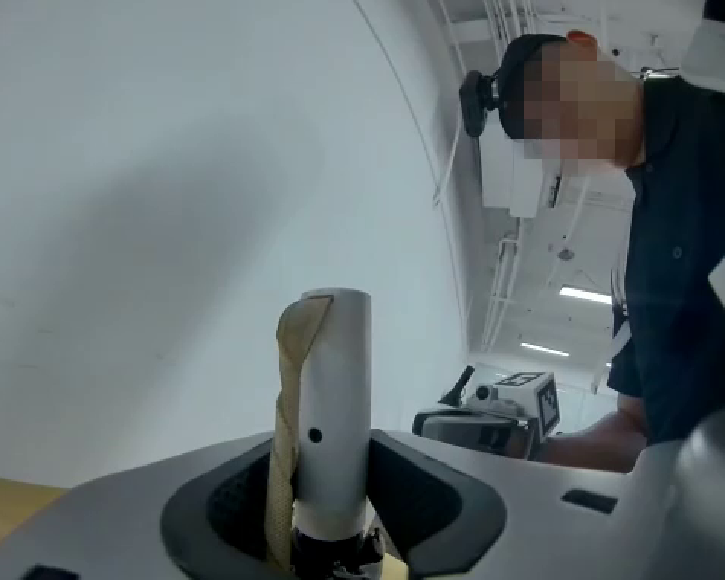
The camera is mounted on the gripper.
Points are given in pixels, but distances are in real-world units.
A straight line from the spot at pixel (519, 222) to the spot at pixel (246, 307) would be 283.0 cm long.
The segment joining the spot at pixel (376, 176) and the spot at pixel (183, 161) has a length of 59.6 cm.
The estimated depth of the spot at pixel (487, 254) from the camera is 370.4 cm.
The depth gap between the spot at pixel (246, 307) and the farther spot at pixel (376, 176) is 34.3 cm.
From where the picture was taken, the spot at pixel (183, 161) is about 26.0 cm away.
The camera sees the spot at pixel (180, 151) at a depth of 25.2 cm.
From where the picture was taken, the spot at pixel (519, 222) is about 230.7 cm away.
